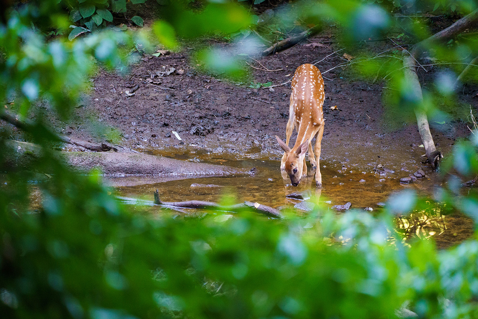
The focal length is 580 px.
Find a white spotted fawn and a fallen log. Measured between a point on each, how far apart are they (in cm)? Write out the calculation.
White spotted fawn: at (304, 123), depth ≈ 332.1 cm
Fallen log: at (116, 163), depth ≈ 315.9 cm
Difference in the image plane ≈ 106.3 cm
Depth difference = 332.1 - 315.9 = 16.2 cm
Total distance = √(difference in the image plane² + depth difference²) = √(106.3² + 16.2²) = 107.5 cm
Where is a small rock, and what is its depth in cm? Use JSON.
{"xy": [204, 185], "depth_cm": 304.3}
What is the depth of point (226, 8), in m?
1.314
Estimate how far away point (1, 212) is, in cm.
129.8
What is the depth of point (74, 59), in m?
1.413
